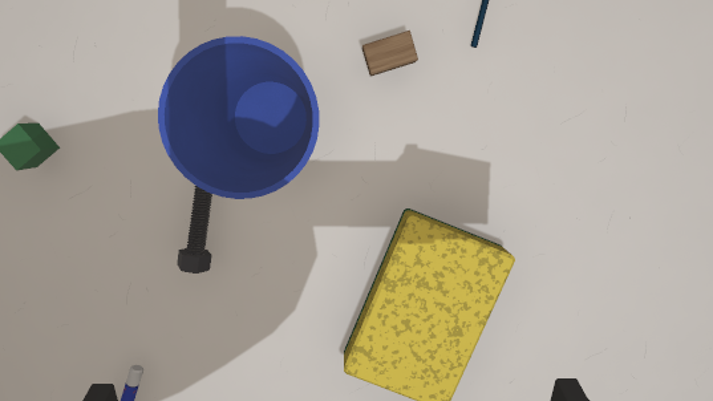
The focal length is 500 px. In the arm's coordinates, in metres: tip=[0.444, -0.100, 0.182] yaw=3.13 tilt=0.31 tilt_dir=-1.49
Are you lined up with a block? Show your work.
Block: pixel (389, 53)
Where the gripper would land: (345, 222)
Error right in the picture ≈ 0.026 m
Error up in the picture ≈ 0.107 m
Picture right, in the arm's axes = (cos(yaw), sin(yaw)) = (cos(3.13), sin(3.13)) = (-1.000, 0.012)
Picture up, in the arm's axes = (-sin(yaw), cos(yaw)) = (-0.012, -1.000)
Move = error right × picture right + error up × picture up = 0.026 × (-1.000, 0.012) + 0.107 × (-0.012, -1.000) = (-0.027, -0.107) m
Goal = tip + move = (0.444, -0.100) + (-0.027, -0.107) = (0.417, -0.207) m
Distance to move = √((-0.027)² + (-0.107)²) = 0.110 m
Lined up (within 0.02 m)? 0.110 ≥ 0.02, so no
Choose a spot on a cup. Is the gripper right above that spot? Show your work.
Cup: pixel (238, 117)
Where the gripper would land: (345, 222)
Error right in the picture ≈ -0.069 m
Error up in the picture ≈ 0.069 m
Picture right, in the arm's axes = (cos(yaw), sin(yaw)) = (cos(3.13), sin(3.13)) = (-1.000, 0.012)
Picture up, in the arm's axes = (-sin(yaw), cos(yaw)) = (-0.012, -1.000)
Move = error right × picture right + error up × picture up = -0.069 × (-1.000, 0.012) + 0.069 × (-0.012, -1.000) = (0.068, -0.070) m
Goal = tip + move = (0.444, -0.100) + (0.068, -0.070) = (0.512, -0.170) m
Distance to move = √(0.068² + (-0.070)²) = 0.098 m
Lined up (within 0.02 m)? 0.098 ≥ 0.02, so no
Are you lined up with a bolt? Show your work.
Bolt: pixel (197, 235)
Where the gripper would land: (345, 222)
Error right in the picture ≈ -0.094 m
Error up in the picture ≈ -0.006 m
Picture right, in the arm's axes = (cos(yaw), sin(yaw)) = (cos(3.13), sin(3.13)) = (-1.000, 0.012)
Picture up, in the arm's axes = (-sin(yaw), cos(yaw)) = (-0.012, -1.000)
Move = error right × picture right + error up × picture up = -0.094 × (-1.000, 0.012) + (-0.006) × (-0.012, -1.000) = (0.094, 0.005) m
Goal = tip + move = (0.444, -0.100) + (0.094, 0.005) = (0.538, -0.095) m
Distance to move = √(0.094² + 0.005²) = 0.094 m
Lined up (within 0.02 m)? 0.094 ≥ 0.02, so no
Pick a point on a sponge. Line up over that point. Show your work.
Sponge: pixel (426, 310)
Where the gripper would land: (345, 222)
Error right in the picture ≈ 0.051 m
Error up in the picture ≈ -0.048 m
Picture right, in the arm's axes = (cos(yaw), sin(yaw)) = (cos(3.13), sin(3.13)) = (-1.000, 0.012)
Picture up, in the arm's axes = (-sin(yaw), cos(yaw)) = (-0.012, -1.000)
Move = error right × picture right + error up × picture up = 0.051 × (-1.000, 0.012) + (-0.048) × (-0.012, -1.000) = (-0.050, 0.049) m
Goal = tip + move = (0.444, -0.100) + (-0.050, 0.049) = (0.394, -0.051) m
Distance to move = √((-0.050)² + 0.049²) = 0.070 m
Lined up to begin with (within 0.02 m)? 0.070 ≥ 0.02, so no
